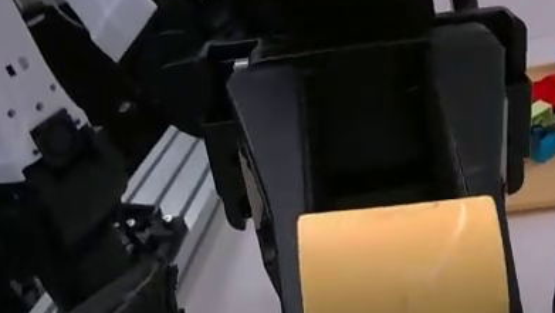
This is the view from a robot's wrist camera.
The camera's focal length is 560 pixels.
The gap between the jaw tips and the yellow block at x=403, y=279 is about 0.8 centimeters.
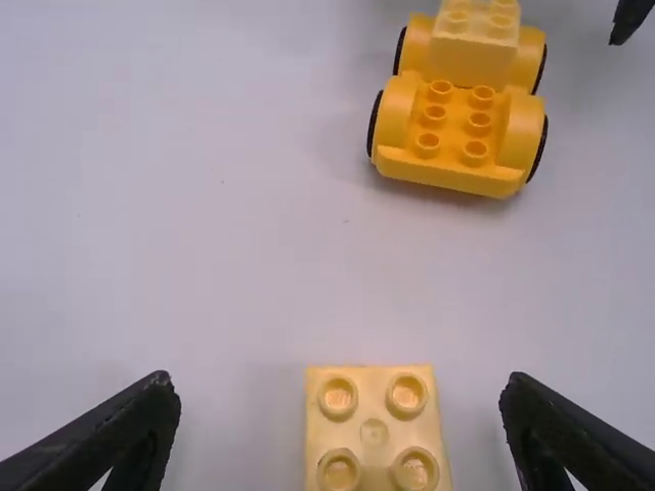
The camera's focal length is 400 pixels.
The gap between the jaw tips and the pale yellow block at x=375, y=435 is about 1.2 centimeters.
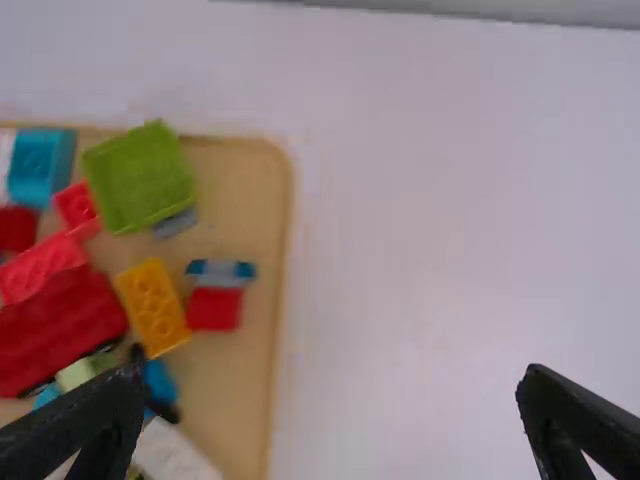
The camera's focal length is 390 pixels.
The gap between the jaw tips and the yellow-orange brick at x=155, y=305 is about 21.6 centimeters.
